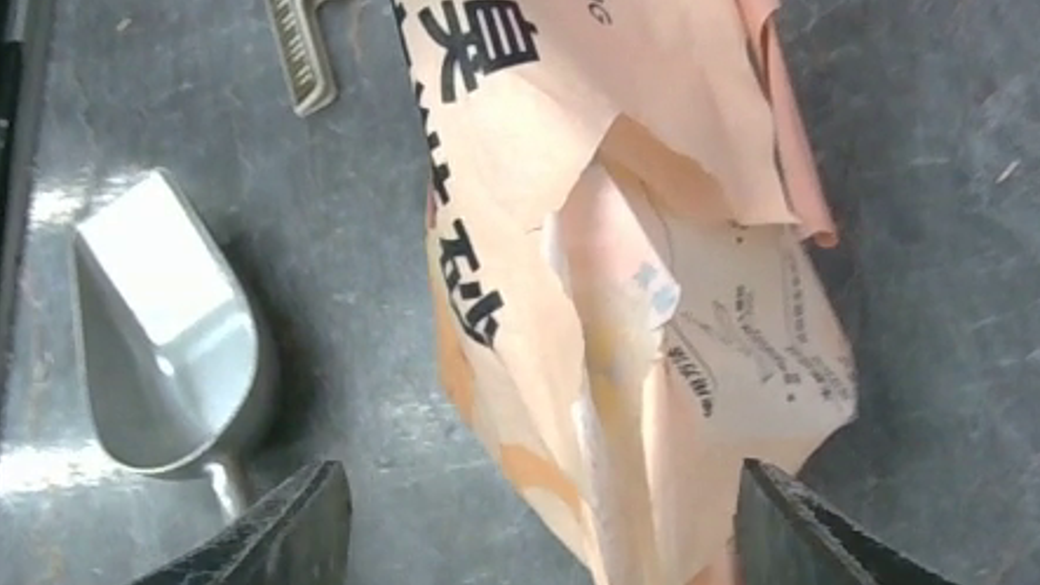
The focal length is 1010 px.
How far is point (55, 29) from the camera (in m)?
0.527
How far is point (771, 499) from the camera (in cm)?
12.6
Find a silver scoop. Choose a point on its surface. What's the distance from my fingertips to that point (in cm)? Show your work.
Where the fingertips would meet: at (540, 489), depth ≈ 14.9 cm
Silver scoop: at (174, 344), depth ≈ 44.0 cm
Forward = object depth - fingertip depth = 44.0 - 14.9 = 29.1 cm
Right of the fingertips ≈ -16.3 cm
Down from the fingertips ≈ -2.8 cm
Straight-line distance = √(forward² + right² + down²) = √(29.1² + (-16.3)² + (-2.8)²) = 33.5 cm
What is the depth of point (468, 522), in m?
0.378
